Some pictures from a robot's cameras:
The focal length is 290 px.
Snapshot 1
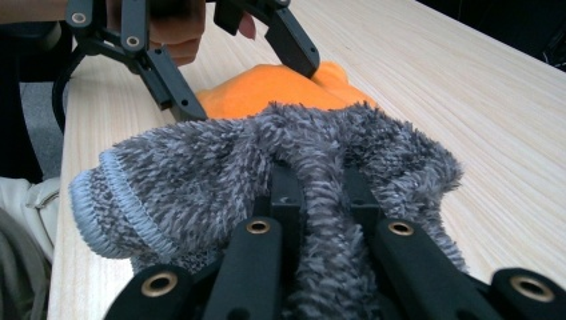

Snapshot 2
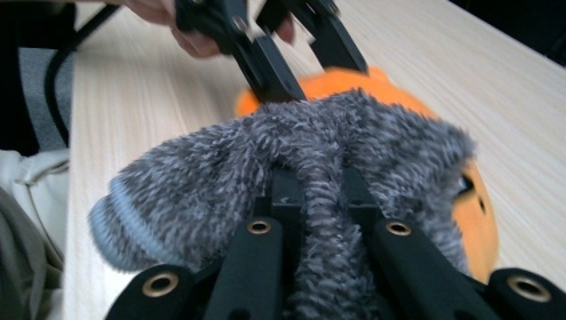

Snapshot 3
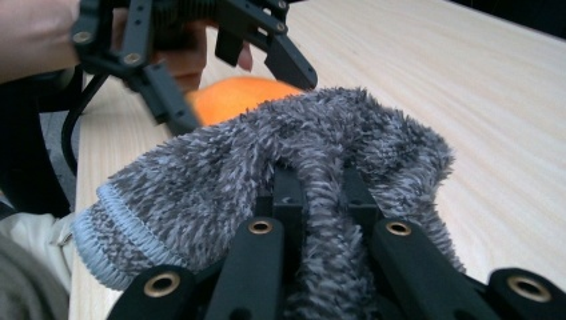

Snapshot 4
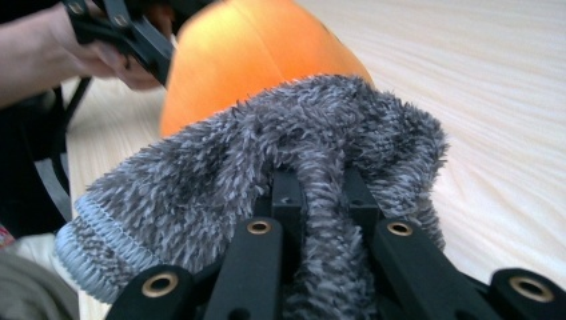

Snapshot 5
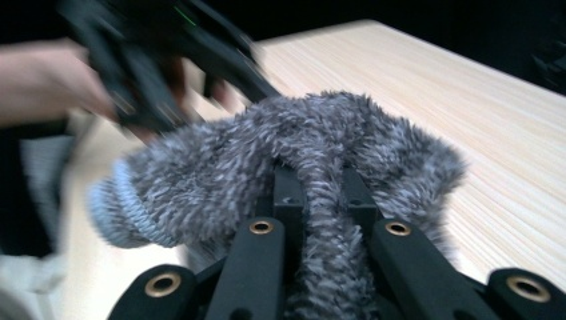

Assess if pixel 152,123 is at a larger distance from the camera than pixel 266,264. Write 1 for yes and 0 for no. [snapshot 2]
1
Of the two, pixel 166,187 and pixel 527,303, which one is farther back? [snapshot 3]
Pixel 166,187
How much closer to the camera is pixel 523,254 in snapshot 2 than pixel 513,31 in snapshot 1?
1.133 meters
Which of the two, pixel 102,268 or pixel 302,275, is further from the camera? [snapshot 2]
Pixel 102,268
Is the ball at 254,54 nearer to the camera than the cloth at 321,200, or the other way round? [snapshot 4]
The cloth
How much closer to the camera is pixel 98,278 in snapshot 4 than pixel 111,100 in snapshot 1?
0.210 meters
